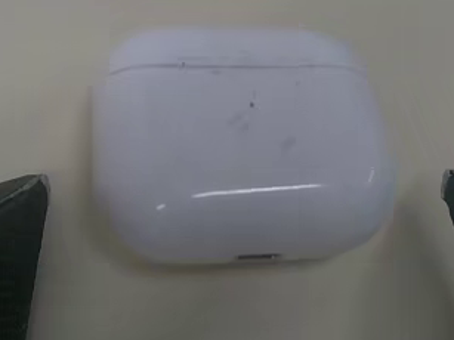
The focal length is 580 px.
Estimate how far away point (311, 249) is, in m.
0.093
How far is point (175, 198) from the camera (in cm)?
8.5
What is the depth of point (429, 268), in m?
0.103
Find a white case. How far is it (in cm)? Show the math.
Location: (241, 144)
Edge pixels: (93, 146), (386, 146)
Apparent size = 386 − 93 = 293 px
True size ≈ 4.8 cm
Distance from the camera = focal length × true size ÷ apparent size = 580 × 4.8 ÷ 293 = 9.5 cm
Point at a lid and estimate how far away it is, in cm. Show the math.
Location: (182, 48)
Edge pixels: (115, 50), (347, 47)
Apparent size = √((347 − 115)² + (50 − 47)²) = 232 px
True size ≈ 4.2 cm
Distance from the camera = focal length × true size ÷ apparent size = 580 × 4.2 ÷ 232 = 10.5 cm
